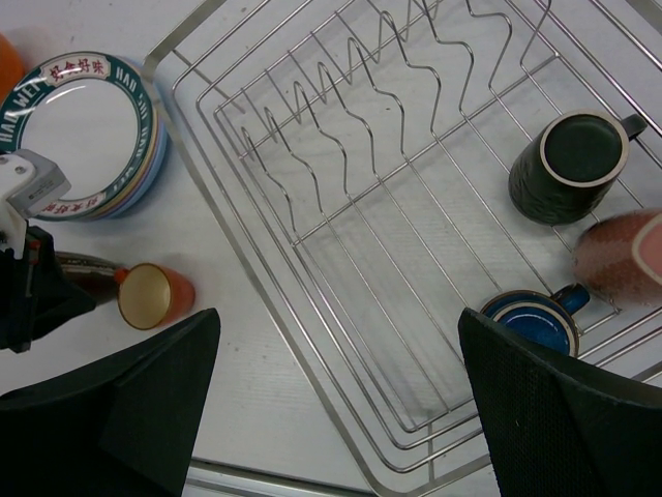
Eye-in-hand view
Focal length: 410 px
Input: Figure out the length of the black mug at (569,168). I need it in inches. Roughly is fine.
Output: about 4 in
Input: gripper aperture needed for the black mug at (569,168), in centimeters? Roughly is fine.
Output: about 5 cm
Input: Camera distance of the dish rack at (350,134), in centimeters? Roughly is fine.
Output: about 40 cm
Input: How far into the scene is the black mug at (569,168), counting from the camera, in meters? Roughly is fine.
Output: about 0.24 m
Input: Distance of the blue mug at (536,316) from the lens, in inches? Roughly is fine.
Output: about 10 in
